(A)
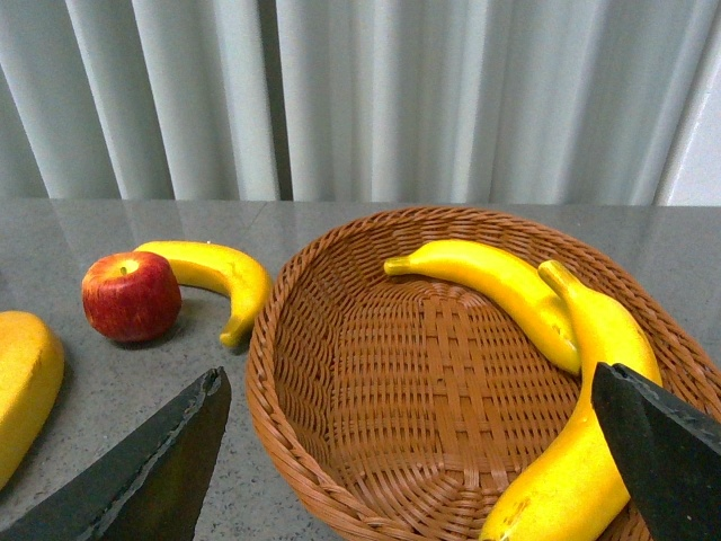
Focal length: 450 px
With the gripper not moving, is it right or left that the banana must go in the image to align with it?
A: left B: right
A: left

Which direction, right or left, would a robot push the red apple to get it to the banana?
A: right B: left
A: right

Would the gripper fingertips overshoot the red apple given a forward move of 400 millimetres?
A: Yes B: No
A: Yes

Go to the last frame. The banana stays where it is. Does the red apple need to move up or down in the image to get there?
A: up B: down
B: down

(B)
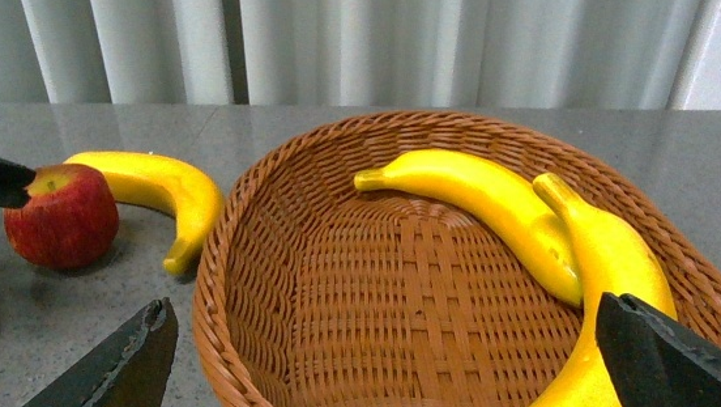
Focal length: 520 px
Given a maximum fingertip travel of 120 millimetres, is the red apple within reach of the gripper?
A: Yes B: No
B: No

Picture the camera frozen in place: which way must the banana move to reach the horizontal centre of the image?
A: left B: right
B: right

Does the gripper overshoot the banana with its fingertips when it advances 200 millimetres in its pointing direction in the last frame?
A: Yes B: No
B: No

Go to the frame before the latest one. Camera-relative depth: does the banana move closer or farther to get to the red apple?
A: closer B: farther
B: farther

